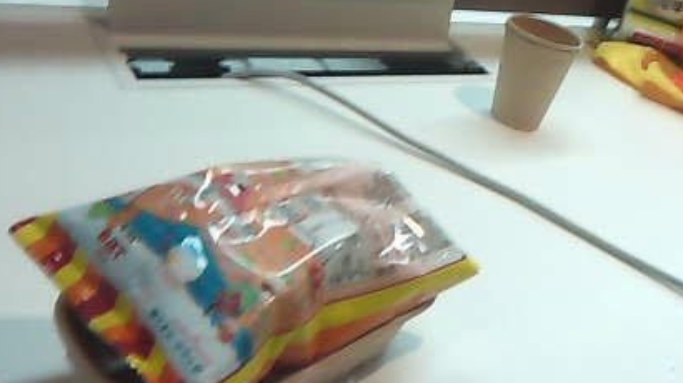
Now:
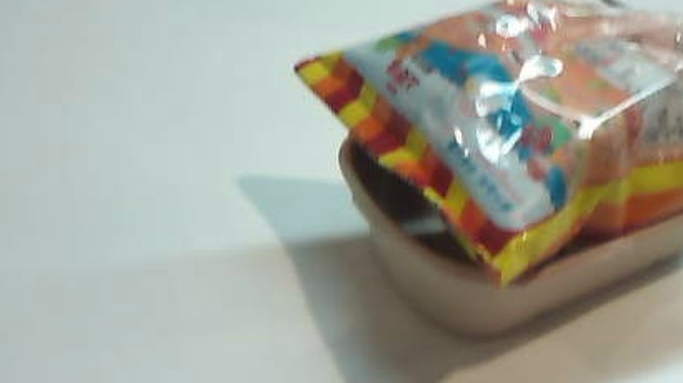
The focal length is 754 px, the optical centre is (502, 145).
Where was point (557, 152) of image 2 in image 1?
[244, 314]
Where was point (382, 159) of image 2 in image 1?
[92, 321]
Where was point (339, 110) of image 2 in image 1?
[52, 273]
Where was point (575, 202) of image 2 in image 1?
[263, 351]
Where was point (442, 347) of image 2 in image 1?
out of view
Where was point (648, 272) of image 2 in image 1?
[351, 374]
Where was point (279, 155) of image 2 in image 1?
out of view
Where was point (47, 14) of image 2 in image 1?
out of view
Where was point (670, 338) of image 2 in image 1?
out of view
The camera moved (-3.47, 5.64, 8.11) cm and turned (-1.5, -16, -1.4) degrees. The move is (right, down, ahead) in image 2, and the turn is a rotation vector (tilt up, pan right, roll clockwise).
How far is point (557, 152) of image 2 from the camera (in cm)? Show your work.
Match in image 1: (244, 314)
Lens distortion: small
With the camera's turn undone = (244, 314) rotated by (1.5, 16, 1.4) degrees = (461, 281)
Shift in y = 281 − 152 = 129 px
Pixels from centre = 281 − 145 = 136 px
Depth = (focal length × move down − pixels from centre × move ahead) / shift = (754 × 5.64 − 136 × 8.11) / 129 = (4252.56 − 1102.96) / 129 = 3149.6 / 129 = 24.4 cm
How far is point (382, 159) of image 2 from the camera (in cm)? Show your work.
Match in image 1: (92, 321)
Lens distortion: small
With the camera's turn undone = (92, 321) rotated by (1.5, 16, 1.4) degrees = (332, 277)
Shift in y = 277 − 159 = 118 px
Pixels from centre = 277 − 145 = 132 px
Depth = (focal length × move down − pixels from centre × move ahead) / shift = (754 × 5.64 − 132 × 8.11) / 118 = (4252.56 − 1070.52) / 118 = 3182.04 / 118 = 27.0 cm
